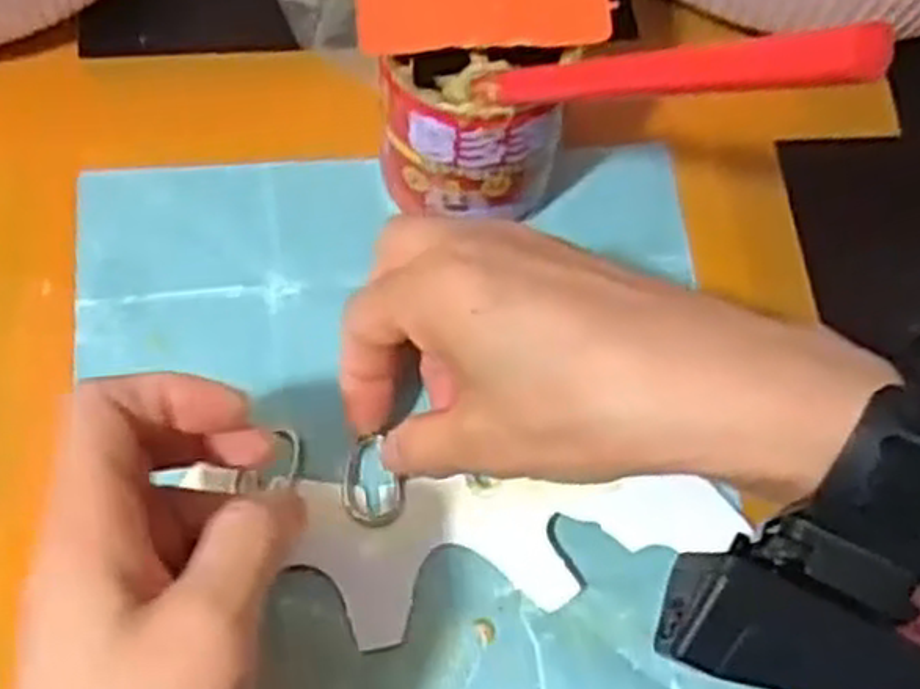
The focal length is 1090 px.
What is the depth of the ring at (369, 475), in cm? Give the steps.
Edge pixels: (373, 434), (373, 527)
Real size ~ 3.1 cm
Size in the image = 527 - 434 = 93 px
Distance = focal length * real size / size in the image = 1090 * 3.1 / 93 = 36.3 cm
